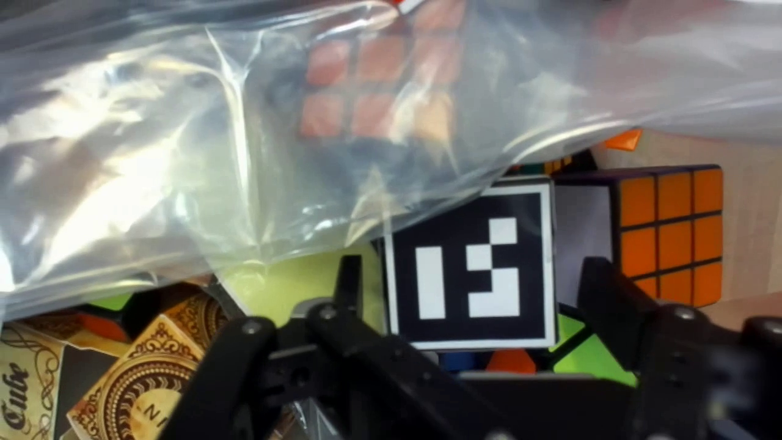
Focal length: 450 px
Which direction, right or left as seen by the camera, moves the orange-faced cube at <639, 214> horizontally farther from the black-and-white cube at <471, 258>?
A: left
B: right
B
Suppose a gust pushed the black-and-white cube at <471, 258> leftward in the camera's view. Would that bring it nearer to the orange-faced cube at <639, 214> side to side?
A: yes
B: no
B
